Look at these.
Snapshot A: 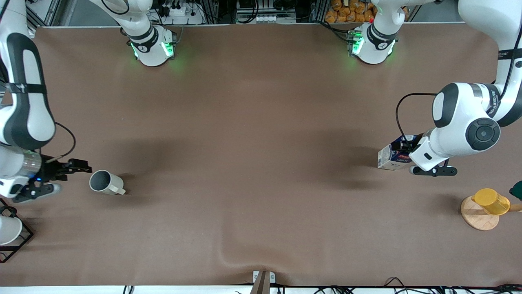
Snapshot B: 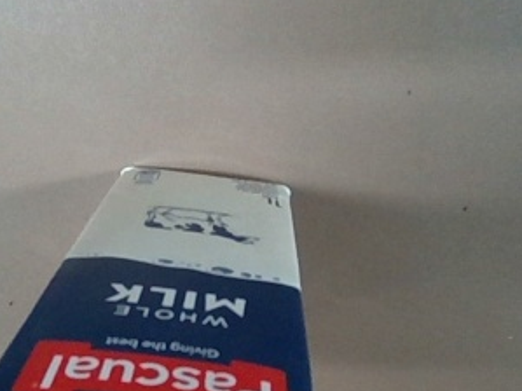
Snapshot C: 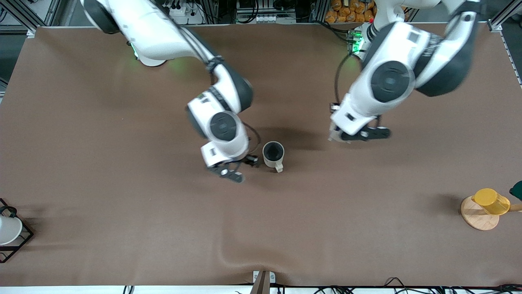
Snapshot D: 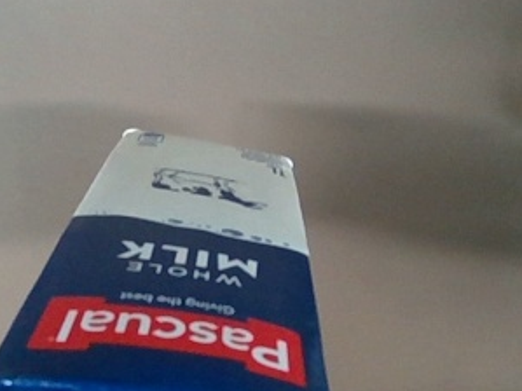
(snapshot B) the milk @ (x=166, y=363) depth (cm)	14.3
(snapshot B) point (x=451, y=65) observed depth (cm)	29.1
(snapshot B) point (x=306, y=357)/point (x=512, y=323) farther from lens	point (x=512, y=323)
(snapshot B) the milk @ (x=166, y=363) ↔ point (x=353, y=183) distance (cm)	17.7
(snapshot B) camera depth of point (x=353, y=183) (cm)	30.4
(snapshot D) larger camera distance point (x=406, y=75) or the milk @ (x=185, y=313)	point (x=406, y=75)
